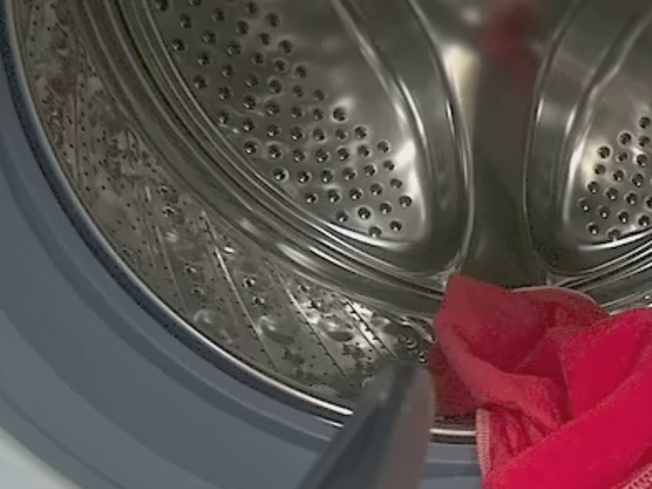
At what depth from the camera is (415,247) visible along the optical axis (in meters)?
0.654

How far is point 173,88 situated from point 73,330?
0.366 m

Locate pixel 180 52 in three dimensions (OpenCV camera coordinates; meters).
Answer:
(-0.094, -0.132, 0.635)

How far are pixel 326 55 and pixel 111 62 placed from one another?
14.3cm

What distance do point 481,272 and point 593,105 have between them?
16.1 cm

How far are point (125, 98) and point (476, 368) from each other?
0.362 m

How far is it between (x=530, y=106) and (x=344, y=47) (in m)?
0.135

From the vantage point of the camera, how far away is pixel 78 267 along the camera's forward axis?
0.334 m

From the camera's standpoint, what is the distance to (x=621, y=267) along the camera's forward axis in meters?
0.603

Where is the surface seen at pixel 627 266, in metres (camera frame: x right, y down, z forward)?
(0.231, 0.016, 0.600)

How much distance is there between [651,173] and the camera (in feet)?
1.884

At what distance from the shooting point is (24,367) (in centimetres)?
27.7

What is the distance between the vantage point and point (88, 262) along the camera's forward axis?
34.1 centimetres

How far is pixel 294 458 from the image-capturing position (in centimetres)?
33.4

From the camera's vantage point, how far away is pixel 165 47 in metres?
0.635

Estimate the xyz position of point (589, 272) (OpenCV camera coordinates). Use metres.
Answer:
(0.203, 0.022, 0.612)

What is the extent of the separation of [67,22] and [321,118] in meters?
0.165

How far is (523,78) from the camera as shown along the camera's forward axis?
568mm
